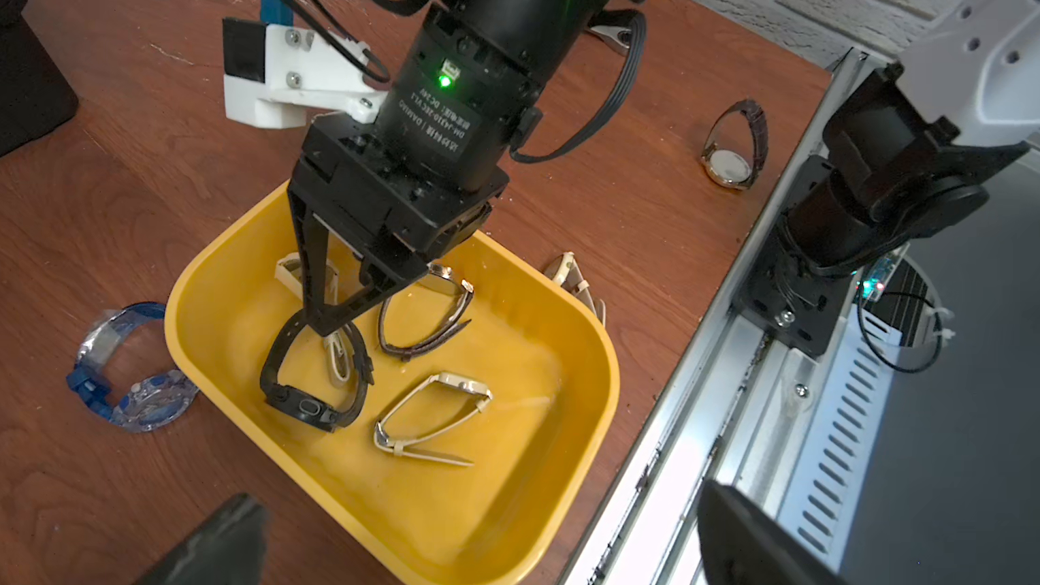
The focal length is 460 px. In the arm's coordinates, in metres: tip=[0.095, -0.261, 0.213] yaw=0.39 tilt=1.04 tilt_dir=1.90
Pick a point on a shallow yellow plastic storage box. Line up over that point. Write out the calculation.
Shallow yellow plastic storage box: pixel (458, 528)
Spot straight below the gripper: (456, 533)
Error right in the picture: about 0.001 m
Error up in the picture: about 0.003 m
Picture right, in the arm's axes = (cos(yaw), sin(yaw)) = (cos(0.39), sin(0.39)) = (0.925, 0.380)
Picture up, in the arm's axes = (-sin(yaw), cos(yaw)) = (-0.380, 0.925)
Move = error right * picture right + error up * picture up = 0.001 * (0.925, 0.380) + 0.003 * (-0.380, 0.925) = (0.000, 0.003) m
Target = tip + move = (0.095, -0.261) + (0.000, 0.003) = (0.095, -0.258) m
Length of the move = sqrt(0.000^2 + 0.003^2) = 0.003 m
Lined up already (within 0.02 m)? 0.003 < 0.02, so yes
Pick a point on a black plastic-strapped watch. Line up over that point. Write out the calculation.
Black plastic-strapped watch: pixel (725, 165)
Spot straight below the gripper: (456, 533)
Error right in the picture: about 0.241 m
Error up in the picture: about 0.273 m
Picture right, in the arm's axes = (cos(yaw), sin(yaw)) = (cos(0.39), sin(0.39)) = (0.925, 0.380)
Picture up, in the arm's axes = (-sin(yaw), cos(yaw)) = (-0.380, 0.925)
Move = error right * picture right + error up * picture up = 0.241 * (0.925, 0.380) + 0.273 * (-0.380, 0.925) = (0.119, 0.344) m
Target = tip + move = (0.095, -0.261) + (0.119, 0.344) = (0.214, 0.083) m
Length of the move = sqrt(0.119^2 + 0.344^2) = 0.364 m
Lined up already (within 0.02 m)? 0.364 >= 0.02, so no
